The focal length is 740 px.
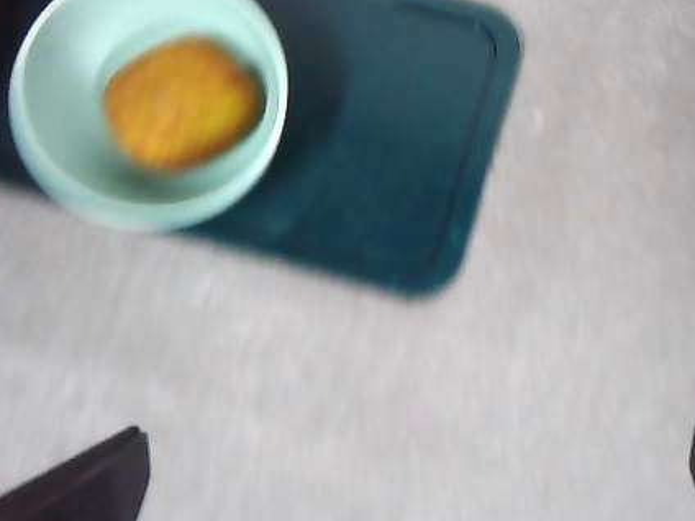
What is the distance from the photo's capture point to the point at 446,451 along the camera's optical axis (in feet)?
1.225

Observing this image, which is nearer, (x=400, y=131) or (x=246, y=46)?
(x=246, y=46)

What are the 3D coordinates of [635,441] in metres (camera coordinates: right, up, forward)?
(0.147, -0.093, 0.366)

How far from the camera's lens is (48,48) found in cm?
35.7

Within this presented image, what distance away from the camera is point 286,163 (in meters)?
0.392

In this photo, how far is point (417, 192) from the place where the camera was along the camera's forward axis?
1.261ft

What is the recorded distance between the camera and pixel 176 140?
0.357 m

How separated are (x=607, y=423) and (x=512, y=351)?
6.1 centimetres

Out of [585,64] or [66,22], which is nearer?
[66,22]

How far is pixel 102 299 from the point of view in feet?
1.297

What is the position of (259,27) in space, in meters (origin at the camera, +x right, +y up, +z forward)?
(-0.039, 0.106, 0.343)

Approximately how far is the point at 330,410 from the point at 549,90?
204mm

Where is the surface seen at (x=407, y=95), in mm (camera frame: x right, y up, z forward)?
(32, 87, 390)

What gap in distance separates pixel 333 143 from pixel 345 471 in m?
0.170

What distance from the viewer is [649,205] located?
0.377 meters

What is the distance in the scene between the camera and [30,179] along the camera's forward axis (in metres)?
0.402

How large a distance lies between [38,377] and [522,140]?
0.277m

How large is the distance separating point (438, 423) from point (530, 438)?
0.048 meters

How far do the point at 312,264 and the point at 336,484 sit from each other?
11.3 centimetres

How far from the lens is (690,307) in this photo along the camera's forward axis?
0.371 metres
